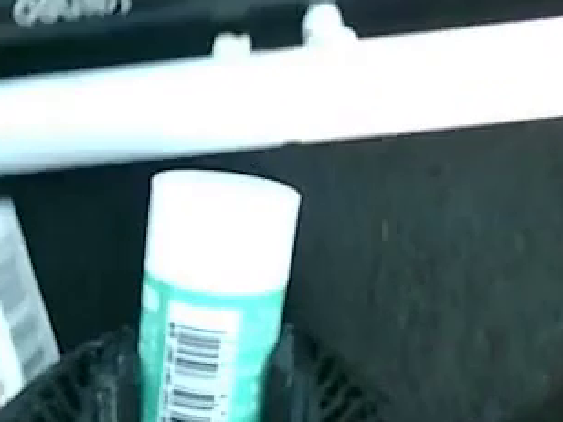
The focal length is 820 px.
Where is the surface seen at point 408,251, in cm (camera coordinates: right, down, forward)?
(1.9, 0.6, 12.7)

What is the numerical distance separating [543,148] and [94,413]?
76 millimetres

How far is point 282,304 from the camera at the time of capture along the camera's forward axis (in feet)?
0.41

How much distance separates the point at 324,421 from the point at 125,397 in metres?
0.03

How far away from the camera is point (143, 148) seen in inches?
4.65

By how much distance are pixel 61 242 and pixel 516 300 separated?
0.07 meters

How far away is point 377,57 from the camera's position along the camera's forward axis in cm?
11.3

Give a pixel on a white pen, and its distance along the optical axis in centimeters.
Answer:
(329,86), 11.3 centimeters

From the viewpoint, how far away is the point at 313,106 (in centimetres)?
11.4

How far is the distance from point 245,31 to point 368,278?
1.65 inches

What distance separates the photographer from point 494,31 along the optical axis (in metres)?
0.11

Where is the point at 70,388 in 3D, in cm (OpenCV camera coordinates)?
(-3.1, 2.6, 12.0)

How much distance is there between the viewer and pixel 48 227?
132 millimetres

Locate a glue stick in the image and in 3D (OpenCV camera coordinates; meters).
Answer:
(205, 296), at (-0.011, 0.013, 0.119)

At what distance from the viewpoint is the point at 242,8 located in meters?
0.12

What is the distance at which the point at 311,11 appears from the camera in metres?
0.12
